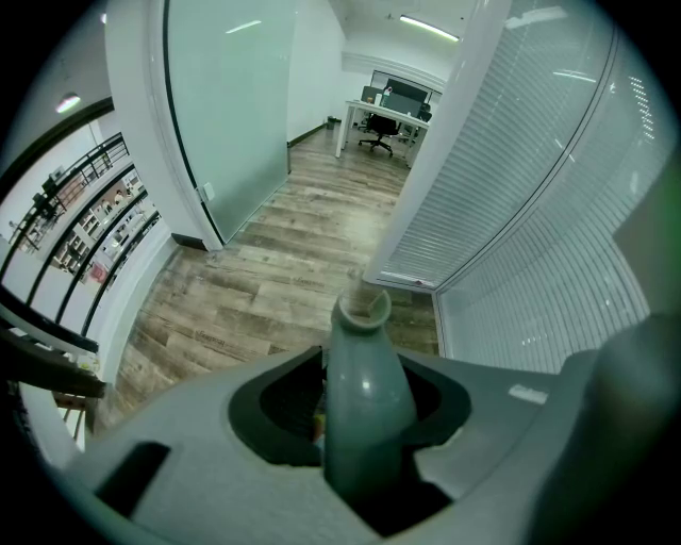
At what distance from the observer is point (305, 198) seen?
1311 millimetres

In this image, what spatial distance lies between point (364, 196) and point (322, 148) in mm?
1504

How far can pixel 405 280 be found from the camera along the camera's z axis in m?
0.907

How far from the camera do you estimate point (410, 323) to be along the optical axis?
0.839m

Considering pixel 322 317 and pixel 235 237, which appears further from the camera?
pixel 235 237

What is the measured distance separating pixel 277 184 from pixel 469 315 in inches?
67.00

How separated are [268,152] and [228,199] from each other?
0.514 meters

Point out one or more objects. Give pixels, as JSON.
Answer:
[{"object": "dustpan pole", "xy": [363, 372]}]

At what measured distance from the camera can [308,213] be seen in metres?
1.201

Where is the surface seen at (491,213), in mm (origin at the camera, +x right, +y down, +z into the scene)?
(562, -218, 476)

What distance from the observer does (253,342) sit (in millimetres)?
646

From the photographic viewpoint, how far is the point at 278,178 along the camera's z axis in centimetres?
126.2

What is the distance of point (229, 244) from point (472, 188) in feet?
4.229

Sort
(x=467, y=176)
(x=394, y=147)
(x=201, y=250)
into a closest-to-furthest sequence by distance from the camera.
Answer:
(x=467, y=176) < (x=201, y=250) < (x=394, y=147)

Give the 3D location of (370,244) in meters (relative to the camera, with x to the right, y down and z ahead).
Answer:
(0.181, -0.183, 1.128)

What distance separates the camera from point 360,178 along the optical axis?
1724 millimetres

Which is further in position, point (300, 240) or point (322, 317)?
point (300, 240)

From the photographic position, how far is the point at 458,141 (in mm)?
318
